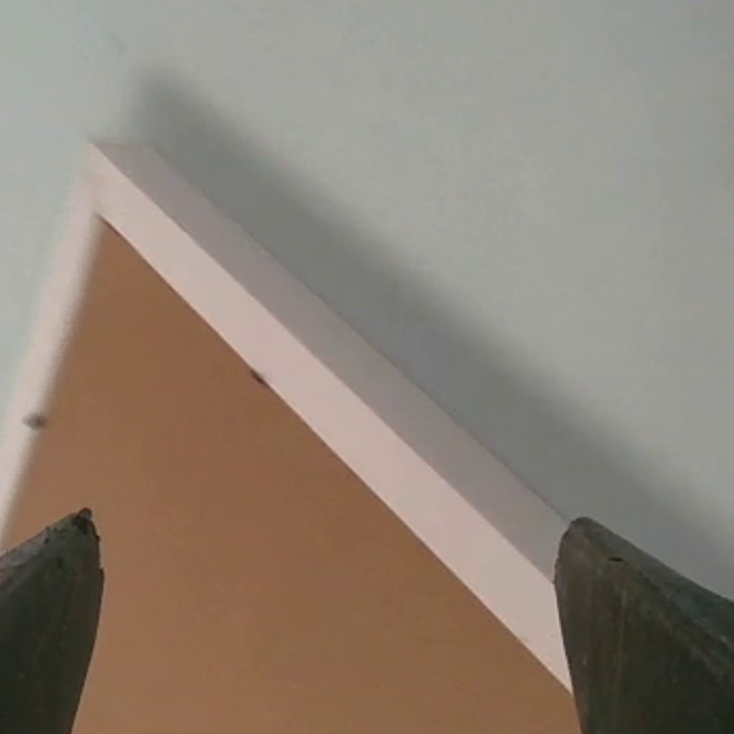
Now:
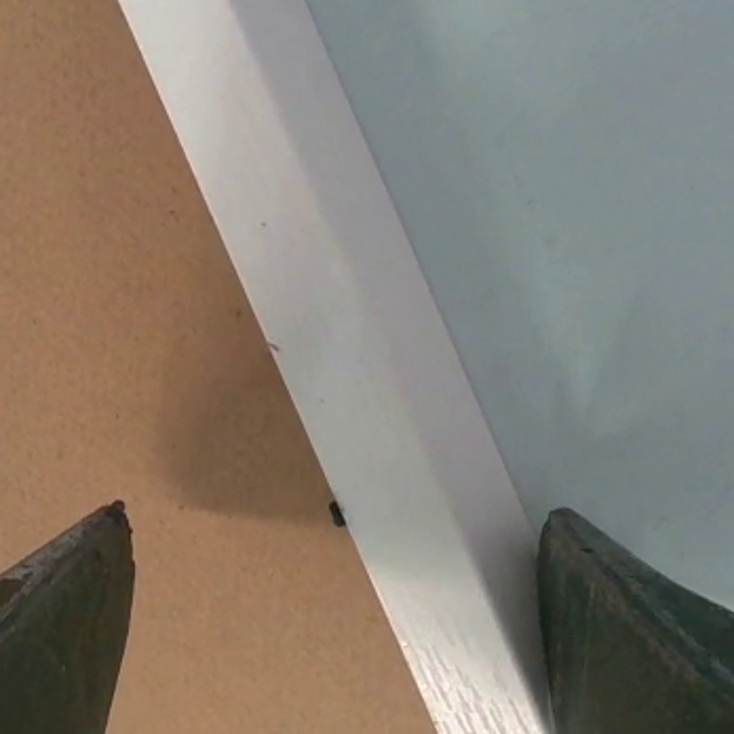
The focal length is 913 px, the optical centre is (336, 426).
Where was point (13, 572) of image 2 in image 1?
on the gripper
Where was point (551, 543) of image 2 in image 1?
on the gripper
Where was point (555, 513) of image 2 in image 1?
on the gripper
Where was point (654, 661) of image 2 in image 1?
on the gripper
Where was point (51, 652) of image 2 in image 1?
on the gripper
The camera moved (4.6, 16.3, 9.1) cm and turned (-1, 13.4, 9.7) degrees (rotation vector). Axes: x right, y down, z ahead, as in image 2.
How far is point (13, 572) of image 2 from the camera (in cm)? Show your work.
In image 1: it moves with the camera, so can't triangulate
Depth by eye: about 11.4 cm
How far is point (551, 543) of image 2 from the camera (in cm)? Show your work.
In image 1: it moves with the camera, so can't triangulate
Depth by eye: about 13.2 cm
